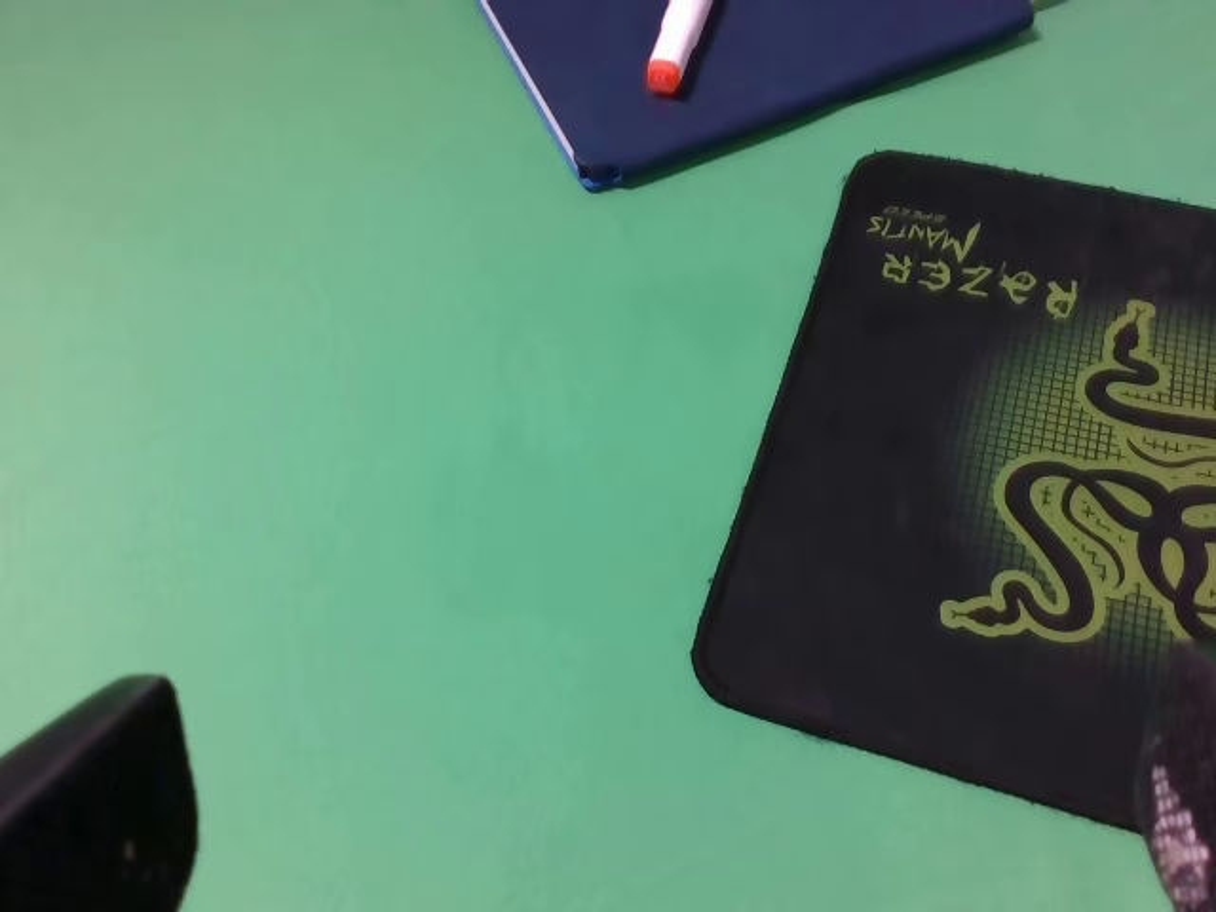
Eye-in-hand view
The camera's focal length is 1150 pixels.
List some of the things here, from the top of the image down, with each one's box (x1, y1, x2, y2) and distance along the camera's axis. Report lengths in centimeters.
1. dark blue notebook: [481, 0, 1034, 190], 50.4 cm
2. white and red marker: [648, 0, 712, 95], 49.2 cm
3. black mouse pad: [694, 154, 1216, 828], 38.9 cm

